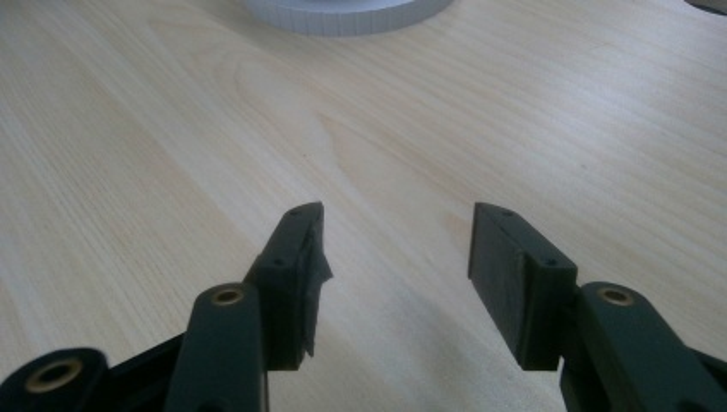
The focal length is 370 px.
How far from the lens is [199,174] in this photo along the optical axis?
0.572 ft

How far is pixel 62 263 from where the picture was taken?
0.497 feet

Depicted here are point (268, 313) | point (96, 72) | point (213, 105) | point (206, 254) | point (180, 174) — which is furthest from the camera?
point (96, 72)

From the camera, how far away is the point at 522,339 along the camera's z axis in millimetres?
76

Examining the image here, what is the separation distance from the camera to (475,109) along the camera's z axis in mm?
189

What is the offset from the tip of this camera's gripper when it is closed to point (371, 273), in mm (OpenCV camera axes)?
(-6, 19, 30)

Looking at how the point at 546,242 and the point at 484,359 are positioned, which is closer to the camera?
the point at 546,242

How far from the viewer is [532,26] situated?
227 millimetres

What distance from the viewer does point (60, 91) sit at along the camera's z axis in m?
0.213

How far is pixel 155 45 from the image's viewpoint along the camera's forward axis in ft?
0.768

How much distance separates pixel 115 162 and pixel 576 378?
8.00 inches

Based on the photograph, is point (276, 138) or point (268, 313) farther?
point (276, 138)

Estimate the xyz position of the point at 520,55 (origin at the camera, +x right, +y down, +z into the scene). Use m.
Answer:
(0.090, -0.086, 0.212)

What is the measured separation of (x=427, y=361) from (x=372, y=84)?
143mm

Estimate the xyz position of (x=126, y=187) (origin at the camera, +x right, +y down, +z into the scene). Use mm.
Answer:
(-110, -8, 172)

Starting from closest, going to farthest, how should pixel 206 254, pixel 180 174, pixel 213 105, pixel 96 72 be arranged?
pixel 206 254
pixel 180 174
pixel 213 105
pixel 96 72

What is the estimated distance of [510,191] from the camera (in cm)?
16.1

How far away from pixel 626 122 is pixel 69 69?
312 millimetres

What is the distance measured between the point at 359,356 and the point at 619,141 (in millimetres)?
153

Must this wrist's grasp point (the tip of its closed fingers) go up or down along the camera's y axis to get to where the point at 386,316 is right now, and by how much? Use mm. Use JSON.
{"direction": "down", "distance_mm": 33}

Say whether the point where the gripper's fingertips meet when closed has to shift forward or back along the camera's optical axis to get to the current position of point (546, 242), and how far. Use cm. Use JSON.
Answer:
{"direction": "back", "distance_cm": 3.4}

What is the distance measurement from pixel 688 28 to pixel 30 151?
368 mm

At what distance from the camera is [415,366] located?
0.124m

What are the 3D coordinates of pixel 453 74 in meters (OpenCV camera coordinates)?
(0.050, -0.072, 0.205)

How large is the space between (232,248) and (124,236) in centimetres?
4.9

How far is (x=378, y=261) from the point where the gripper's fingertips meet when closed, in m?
0.036
